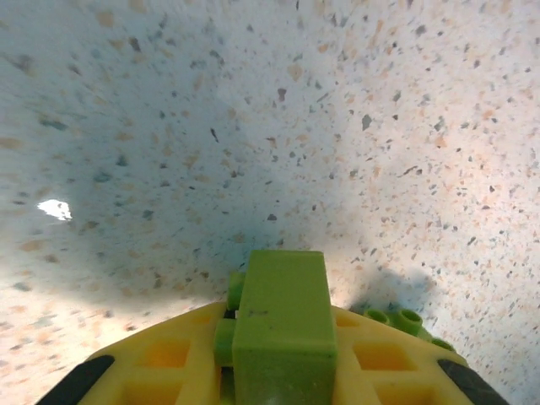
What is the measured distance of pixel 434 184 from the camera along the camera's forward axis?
114mm

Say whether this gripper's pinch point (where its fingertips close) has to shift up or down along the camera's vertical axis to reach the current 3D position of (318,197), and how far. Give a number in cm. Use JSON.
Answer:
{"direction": "up", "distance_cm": 3.6}

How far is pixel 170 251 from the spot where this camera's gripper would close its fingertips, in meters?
0.036

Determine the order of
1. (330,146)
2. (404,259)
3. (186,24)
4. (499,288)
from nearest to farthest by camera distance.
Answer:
(186,24) < (330,146) < (404,259) < (499,288)

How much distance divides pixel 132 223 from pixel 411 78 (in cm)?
8.9

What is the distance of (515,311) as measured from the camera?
15.8 cm

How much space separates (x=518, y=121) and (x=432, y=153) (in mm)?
36

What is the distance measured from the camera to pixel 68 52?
0.070m

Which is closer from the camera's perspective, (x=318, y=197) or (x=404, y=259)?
(x=318, y=197)

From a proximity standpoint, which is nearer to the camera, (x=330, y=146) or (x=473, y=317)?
(x=330, y=146)

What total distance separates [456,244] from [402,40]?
0.264 ft

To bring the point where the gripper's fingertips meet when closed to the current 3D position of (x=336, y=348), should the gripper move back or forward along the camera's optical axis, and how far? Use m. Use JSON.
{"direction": "back", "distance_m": 0.031}

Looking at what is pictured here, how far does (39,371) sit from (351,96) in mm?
120

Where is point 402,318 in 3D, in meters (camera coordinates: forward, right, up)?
(0.122, 0.050, -0.044)

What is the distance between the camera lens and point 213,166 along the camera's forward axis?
0.088 metres

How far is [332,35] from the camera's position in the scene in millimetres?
85

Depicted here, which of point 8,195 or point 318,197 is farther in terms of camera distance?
point 318,197

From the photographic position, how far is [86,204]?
0.082m

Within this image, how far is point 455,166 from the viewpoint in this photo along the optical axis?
0.113 meters

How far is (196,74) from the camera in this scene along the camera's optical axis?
7.9 centimetres

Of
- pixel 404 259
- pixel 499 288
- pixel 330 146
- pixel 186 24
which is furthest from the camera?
pixel 499 288

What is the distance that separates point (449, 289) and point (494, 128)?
67 mm

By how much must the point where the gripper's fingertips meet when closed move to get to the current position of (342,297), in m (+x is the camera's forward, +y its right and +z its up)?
(0.027, 0.026, -0.001)

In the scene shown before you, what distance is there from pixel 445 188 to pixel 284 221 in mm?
61

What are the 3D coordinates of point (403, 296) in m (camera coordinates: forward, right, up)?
(0.130, 0.053, -0.038)

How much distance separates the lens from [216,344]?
0.065 m

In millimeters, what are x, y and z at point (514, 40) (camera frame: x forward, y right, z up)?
(102, 77, 50)
